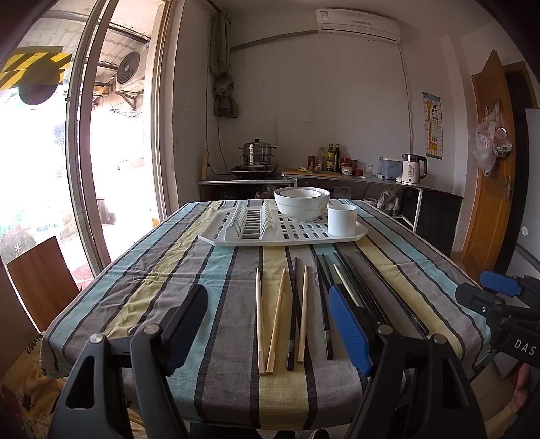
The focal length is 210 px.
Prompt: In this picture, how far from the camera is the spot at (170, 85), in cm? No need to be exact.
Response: 92 cm

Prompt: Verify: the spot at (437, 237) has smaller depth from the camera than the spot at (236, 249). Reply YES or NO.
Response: NO

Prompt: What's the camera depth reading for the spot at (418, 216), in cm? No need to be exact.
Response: 118 cm

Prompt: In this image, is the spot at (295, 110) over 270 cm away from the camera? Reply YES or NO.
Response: NO

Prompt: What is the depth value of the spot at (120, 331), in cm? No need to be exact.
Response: 17 cm

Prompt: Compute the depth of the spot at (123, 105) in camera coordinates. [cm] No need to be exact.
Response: 166 cm

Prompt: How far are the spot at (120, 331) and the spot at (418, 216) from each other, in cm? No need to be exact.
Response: 162 cm

